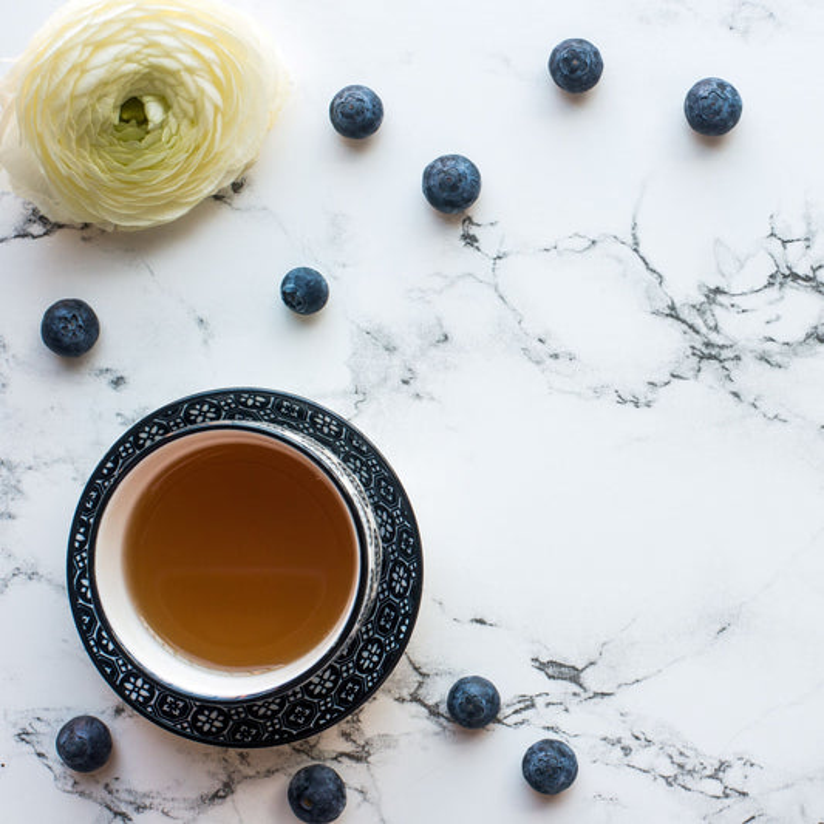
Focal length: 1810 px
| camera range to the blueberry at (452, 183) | 52.4 cm |
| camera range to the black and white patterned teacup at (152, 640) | 50.9 cm |
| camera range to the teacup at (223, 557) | 51.3 cm |
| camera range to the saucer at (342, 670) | 51.6 cm |
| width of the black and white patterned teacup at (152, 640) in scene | 8.0 cm |
